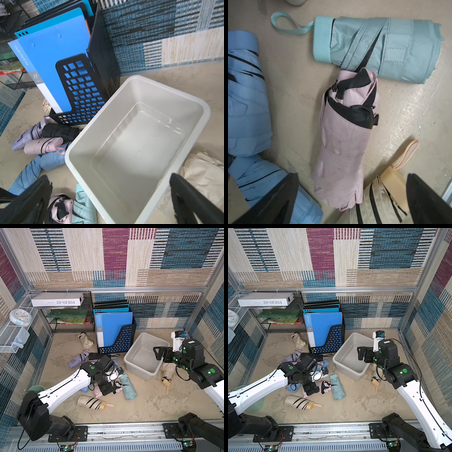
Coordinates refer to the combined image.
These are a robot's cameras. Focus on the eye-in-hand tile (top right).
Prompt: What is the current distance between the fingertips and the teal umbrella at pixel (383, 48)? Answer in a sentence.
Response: Measured at the fingertips, my distance to the teal umbrella at pixel (383, 48) is 5.3 inches.

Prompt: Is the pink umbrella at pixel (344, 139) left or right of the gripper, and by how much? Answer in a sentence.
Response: The left/right displacement of the pink umbrella at pixel (344, 139) relative to the tool tip is 0.4 inches to the left.

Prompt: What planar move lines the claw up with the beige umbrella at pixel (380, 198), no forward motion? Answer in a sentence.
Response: The alignment correction needed for the beige umbrella at pixel (380, 198) in the tool frame is 1.5 inches to the right and 3.9 inches down.

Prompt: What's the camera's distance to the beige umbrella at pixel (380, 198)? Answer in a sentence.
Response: The camera depth at the beige umbrella at pixel (380, 198) is 7.1 inches.

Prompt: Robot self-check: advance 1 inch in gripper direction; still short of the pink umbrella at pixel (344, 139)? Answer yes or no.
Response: yes

